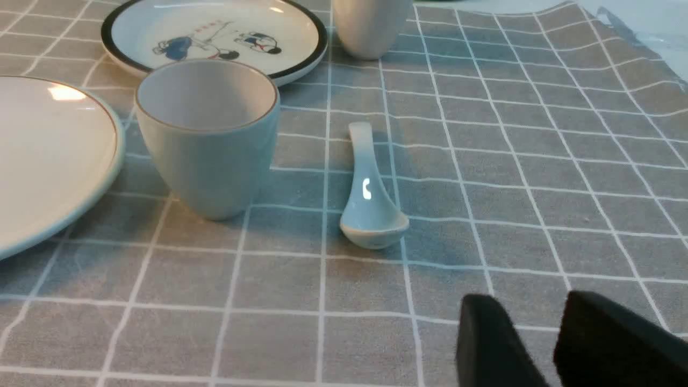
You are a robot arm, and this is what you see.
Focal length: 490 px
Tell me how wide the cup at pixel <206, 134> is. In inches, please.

2.6 inches

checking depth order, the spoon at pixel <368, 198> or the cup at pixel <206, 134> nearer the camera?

the cup

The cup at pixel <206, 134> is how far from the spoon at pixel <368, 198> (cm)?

11.7 centimetres

